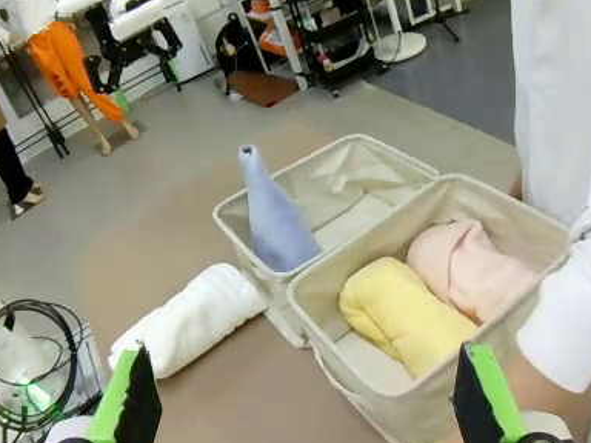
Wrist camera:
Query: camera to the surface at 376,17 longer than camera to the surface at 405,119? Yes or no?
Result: yes
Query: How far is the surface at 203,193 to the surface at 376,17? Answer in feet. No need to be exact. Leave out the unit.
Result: 9
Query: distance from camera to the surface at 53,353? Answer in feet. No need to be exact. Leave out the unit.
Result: 3
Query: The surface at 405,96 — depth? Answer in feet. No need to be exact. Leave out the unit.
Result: 10
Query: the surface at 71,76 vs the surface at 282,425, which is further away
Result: surface at 71,76
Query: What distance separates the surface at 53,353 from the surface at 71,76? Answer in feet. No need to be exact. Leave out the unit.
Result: 10
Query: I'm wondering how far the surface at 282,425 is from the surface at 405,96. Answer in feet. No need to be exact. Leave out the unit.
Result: 9
